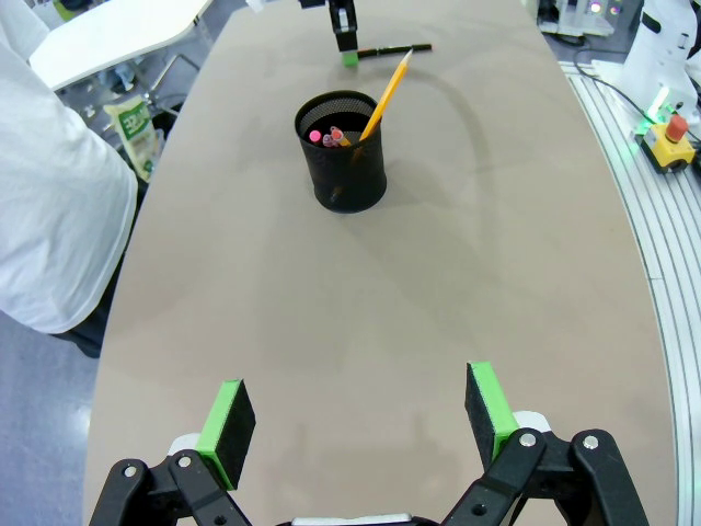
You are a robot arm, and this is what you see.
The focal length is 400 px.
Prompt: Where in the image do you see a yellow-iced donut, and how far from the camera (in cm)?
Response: No yellow-iced donut in this image

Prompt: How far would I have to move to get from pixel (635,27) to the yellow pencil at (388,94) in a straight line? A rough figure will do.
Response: 330 centimetres

